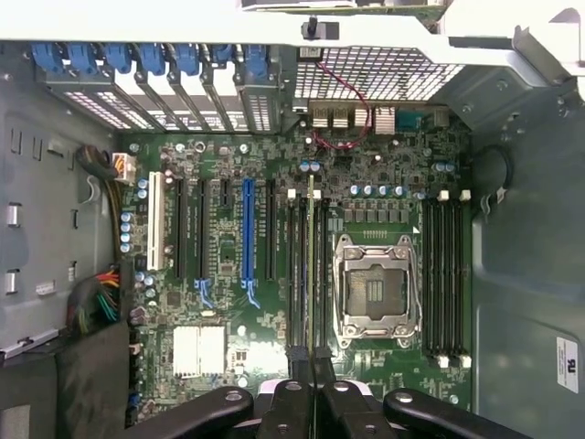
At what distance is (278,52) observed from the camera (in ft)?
0.71

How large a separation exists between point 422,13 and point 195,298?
30.3cm

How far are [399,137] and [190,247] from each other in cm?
21.7

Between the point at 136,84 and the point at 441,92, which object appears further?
the point at 441,92

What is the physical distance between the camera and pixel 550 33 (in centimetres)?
19.0

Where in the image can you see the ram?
(311, 257)

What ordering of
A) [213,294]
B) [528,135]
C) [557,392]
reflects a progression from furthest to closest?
1. [213,294]
2. [528,135]
3. [557,392]

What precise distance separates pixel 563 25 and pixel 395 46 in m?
0.09

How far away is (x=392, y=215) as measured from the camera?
0.33 meters

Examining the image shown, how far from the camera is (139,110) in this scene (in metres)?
0.27

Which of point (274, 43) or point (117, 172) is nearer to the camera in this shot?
point (274, 43)

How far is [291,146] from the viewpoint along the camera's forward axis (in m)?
0.33

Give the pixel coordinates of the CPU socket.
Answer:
[377, 293]

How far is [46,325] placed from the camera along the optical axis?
232 millimetres

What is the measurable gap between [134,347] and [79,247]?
10.2cm

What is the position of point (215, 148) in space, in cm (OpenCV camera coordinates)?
(-7.0, -6.9, 32.9)

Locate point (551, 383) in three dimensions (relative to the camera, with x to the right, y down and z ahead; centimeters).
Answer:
(17.1, 10.5, 23.5)

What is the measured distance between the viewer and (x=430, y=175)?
1.095ft

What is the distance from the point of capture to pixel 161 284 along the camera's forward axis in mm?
323
